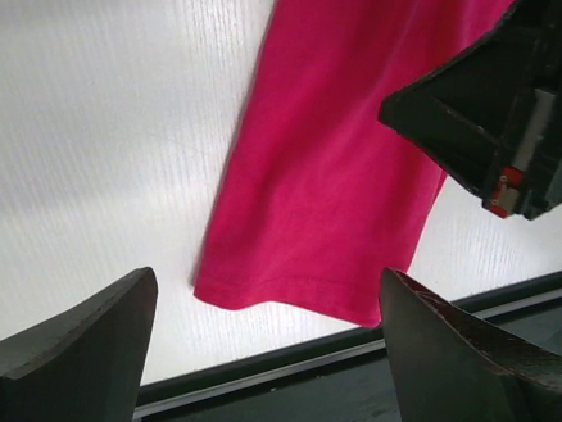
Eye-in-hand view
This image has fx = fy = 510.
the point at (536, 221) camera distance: 390 mm
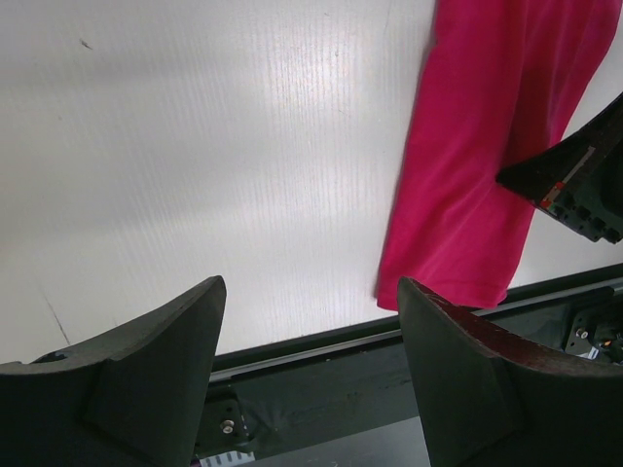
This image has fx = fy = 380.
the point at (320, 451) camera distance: 456 mm
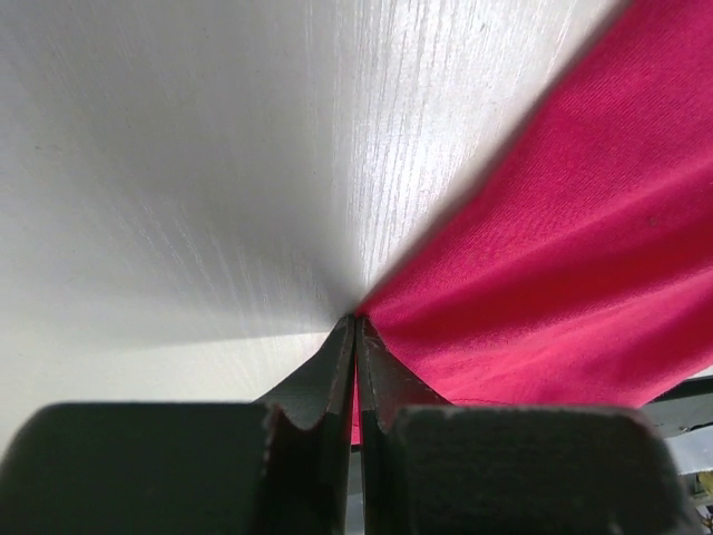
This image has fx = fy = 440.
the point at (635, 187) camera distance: 100 mm
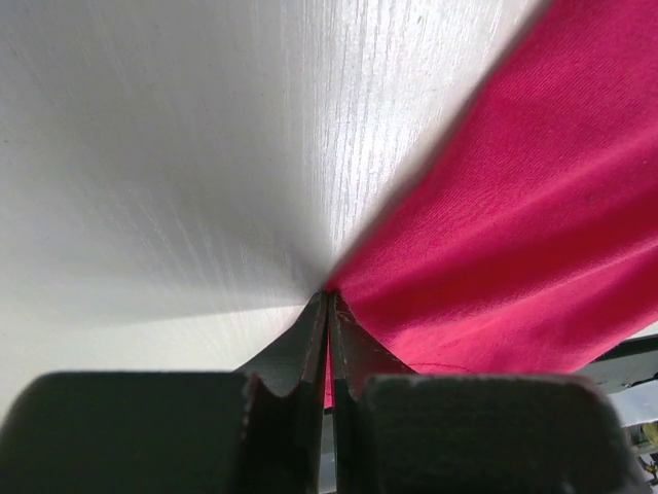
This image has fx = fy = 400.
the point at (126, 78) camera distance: 67 mm
